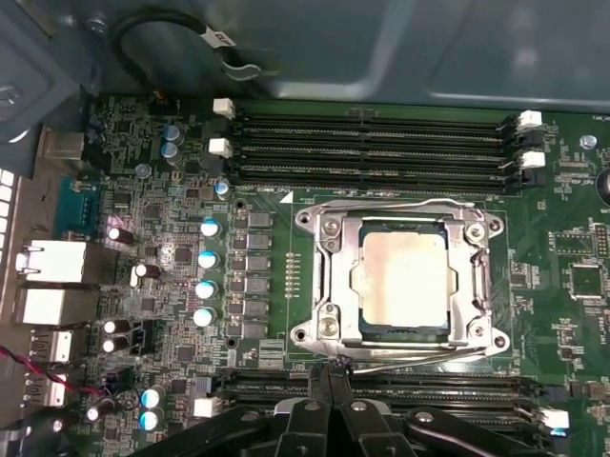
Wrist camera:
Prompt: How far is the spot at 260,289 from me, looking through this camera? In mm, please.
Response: About 176 millimetres from the camera.

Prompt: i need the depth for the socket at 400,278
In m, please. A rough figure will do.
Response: Its depth is about 0.18 metres.

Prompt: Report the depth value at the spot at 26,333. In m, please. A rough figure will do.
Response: It's roughly 0.16 metres from the lens.

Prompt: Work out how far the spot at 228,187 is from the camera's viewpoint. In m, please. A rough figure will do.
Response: Estimated at 0.18 metres.

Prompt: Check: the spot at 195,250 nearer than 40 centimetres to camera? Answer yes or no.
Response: yes

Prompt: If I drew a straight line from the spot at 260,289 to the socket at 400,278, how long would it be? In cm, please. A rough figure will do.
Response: Roughly 7 centimetres in a straight line.

